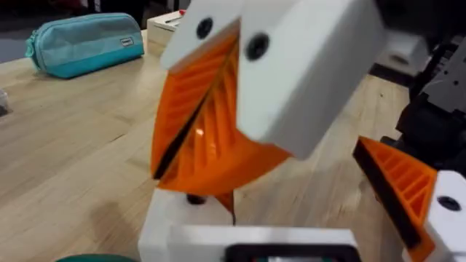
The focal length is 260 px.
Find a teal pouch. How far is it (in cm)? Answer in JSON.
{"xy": [84, 44], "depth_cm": 51.3}
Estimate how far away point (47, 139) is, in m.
0.377
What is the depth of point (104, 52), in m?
0.549
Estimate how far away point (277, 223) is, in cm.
33.8
